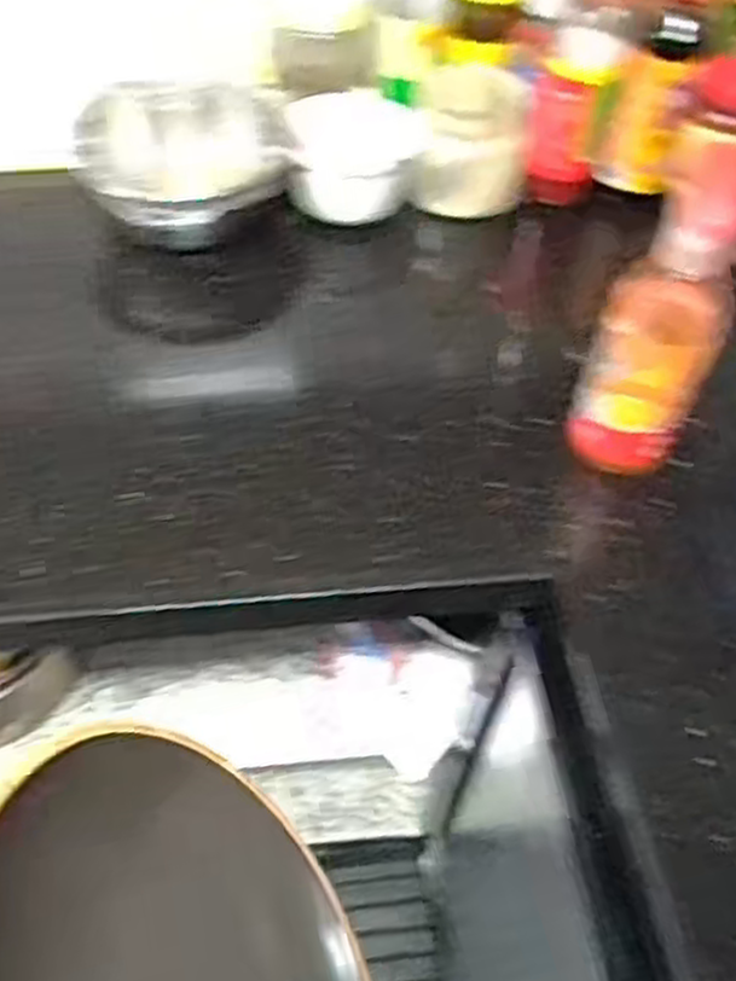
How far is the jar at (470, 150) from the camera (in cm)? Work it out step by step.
Endpoints: (470, 63), (470, 219)
Actual span: about 14.7 cm
Span in the image = 219 - 63 = 156 px
Focal length: about 950 px
Distance = focal length * actual span / span in the image = 950 * 14.7 / 156 = 89.5 cm
